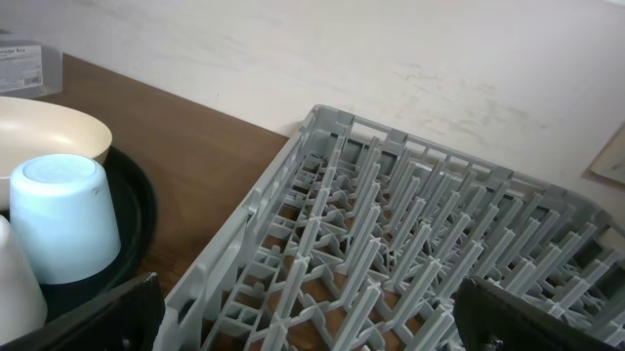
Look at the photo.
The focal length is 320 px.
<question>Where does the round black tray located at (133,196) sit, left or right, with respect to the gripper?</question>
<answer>left</answer>
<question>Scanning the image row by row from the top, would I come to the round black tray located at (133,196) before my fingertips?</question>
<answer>yes</answer>
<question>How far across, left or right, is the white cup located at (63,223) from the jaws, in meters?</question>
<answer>0.181 m to the left</answer>
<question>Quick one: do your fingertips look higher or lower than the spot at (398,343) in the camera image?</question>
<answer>higher</answer>
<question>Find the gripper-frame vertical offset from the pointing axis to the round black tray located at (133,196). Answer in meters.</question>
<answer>0.100 m down</answer>
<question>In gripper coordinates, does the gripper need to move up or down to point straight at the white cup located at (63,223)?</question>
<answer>down</answer>
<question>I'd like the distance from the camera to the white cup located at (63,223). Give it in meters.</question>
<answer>roughly 0.231 m</answer>
